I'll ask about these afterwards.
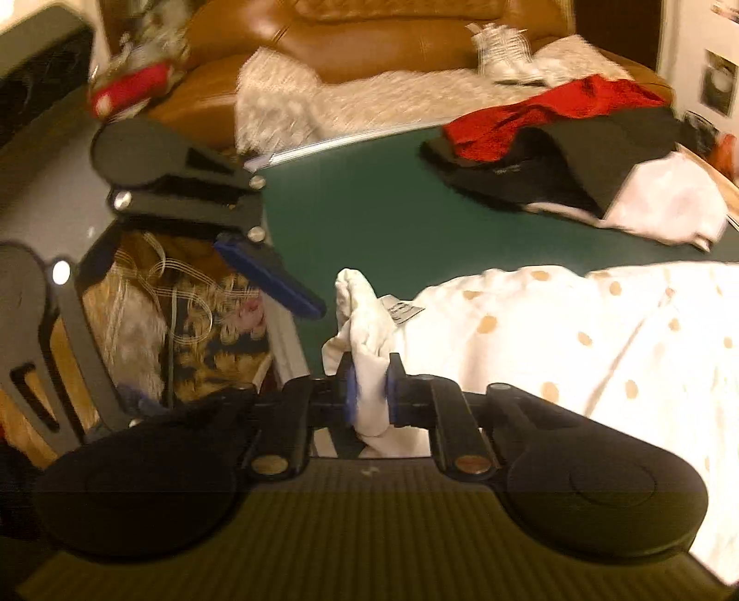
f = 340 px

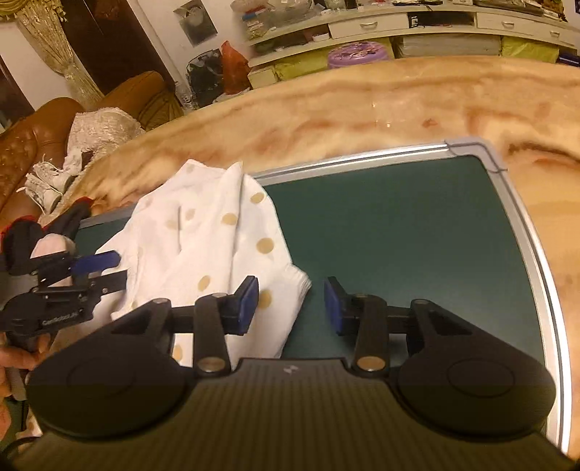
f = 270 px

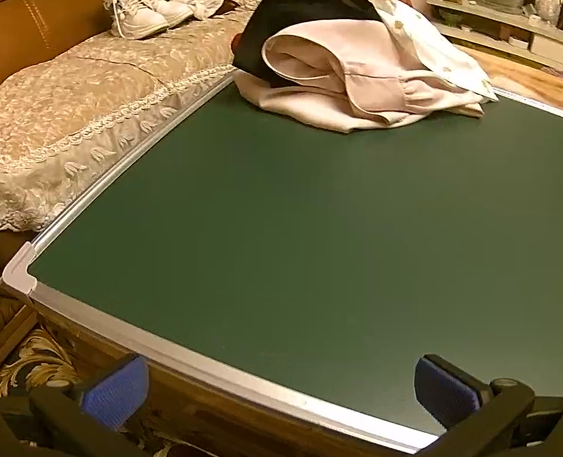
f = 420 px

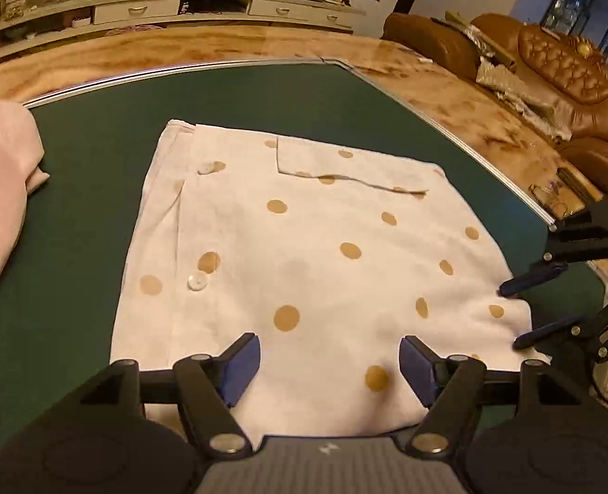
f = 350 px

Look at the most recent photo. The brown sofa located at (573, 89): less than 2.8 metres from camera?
yes
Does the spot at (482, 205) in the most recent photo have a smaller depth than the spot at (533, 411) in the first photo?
no
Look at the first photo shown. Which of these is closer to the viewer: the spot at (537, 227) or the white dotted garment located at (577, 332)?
the white dotted garment located at (577, 332)
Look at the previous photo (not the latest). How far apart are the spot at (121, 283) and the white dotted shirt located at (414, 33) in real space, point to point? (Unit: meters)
0.448 metres
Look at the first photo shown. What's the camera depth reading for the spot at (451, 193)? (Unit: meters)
0.350 metres
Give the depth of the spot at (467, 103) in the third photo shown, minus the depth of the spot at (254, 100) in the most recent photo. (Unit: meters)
0.147 metres
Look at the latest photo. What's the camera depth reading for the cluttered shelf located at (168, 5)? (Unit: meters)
1.396 metres
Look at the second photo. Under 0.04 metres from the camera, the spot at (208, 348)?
no
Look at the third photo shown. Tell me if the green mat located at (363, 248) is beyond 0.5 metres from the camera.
no
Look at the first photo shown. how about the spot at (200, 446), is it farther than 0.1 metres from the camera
no
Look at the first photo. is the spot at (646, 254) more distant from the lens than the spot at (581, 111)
no
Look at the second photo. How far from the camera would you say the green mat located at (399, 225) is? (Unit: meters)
0.168 metres
